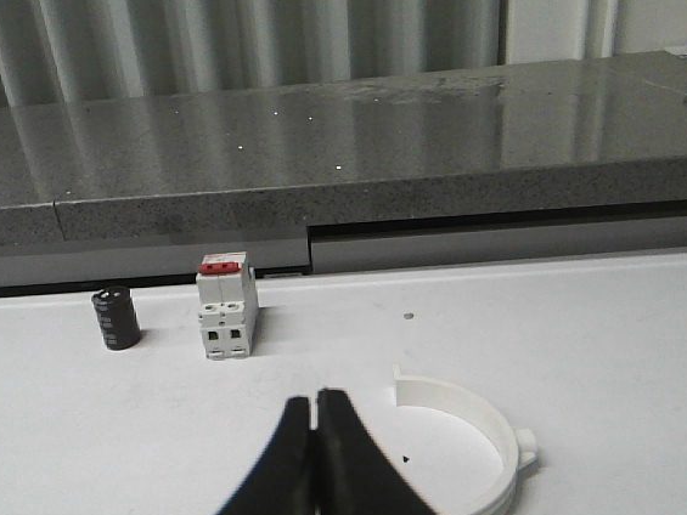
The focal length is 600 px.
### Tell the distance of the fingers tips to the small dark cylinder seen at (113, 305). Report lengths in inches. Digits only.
15.7

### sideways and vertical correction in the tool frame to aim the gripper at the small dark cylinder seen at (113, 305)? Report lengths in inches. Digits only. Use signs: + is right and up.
[-6.4, -4.7]

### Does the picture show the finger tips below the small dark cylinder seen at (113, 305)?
yes

